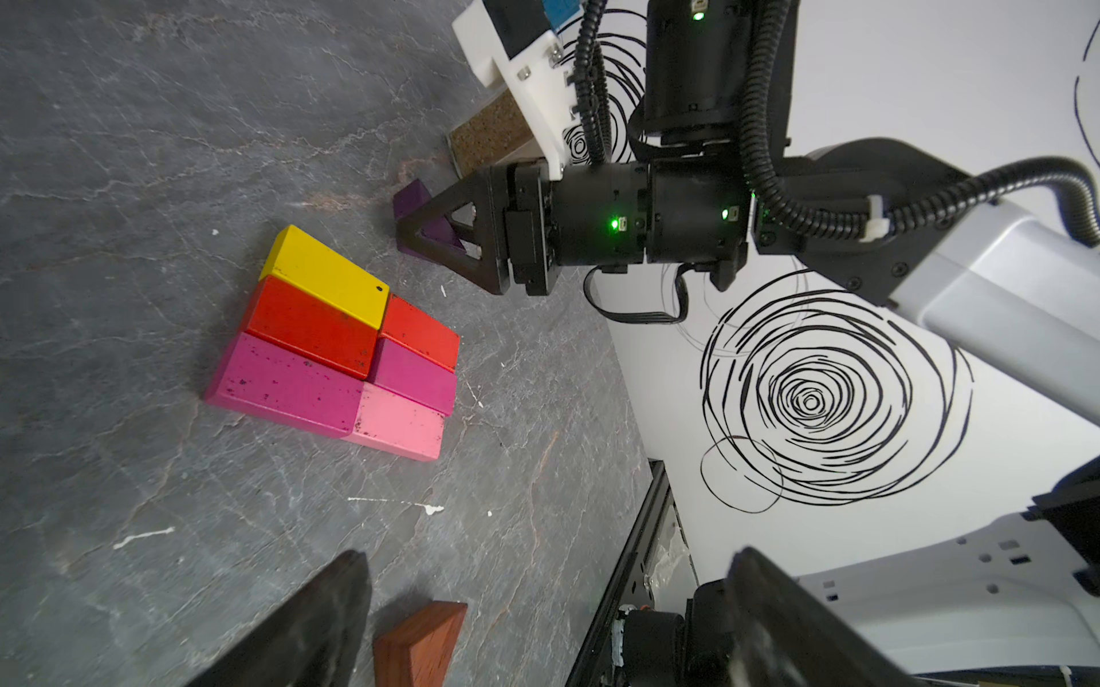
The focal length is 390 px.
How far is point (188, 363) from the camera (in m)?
0.162
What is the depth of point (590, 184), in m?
0.216
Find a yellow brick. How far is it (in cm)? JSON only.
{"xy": [303, 261], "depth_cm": 20.0}
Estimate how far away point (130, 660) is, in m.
0.131
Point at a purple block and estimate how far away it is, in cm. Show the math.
Position in the image: (403, 373)
Edge pixels: (406, 397), (424, 357)
Span in the image = sqrt((424 - 406)^2 + (397 - 357)^2) = 44 px
Real span: about 2.7 cm
Distance from the camera = focal length * real span / span in the image = 390 * 2.7 / 44 = 23.9 cm
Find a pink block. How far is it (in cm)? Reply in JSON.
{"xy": [272, 385], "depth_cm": 17.4}
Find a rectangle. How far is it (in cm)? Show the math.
Position in the image: (288, 318)
Edge pixels: (301, 355), (324, 303)
Span in the image = sqrt((324 - 301)^2 + (355 - 303)^2) = 57 px
Real span: about 2.8 cm
Distance from the camera = focal length * real span / span in the image = 390 * 2.8 / 57 = 19.2 cm
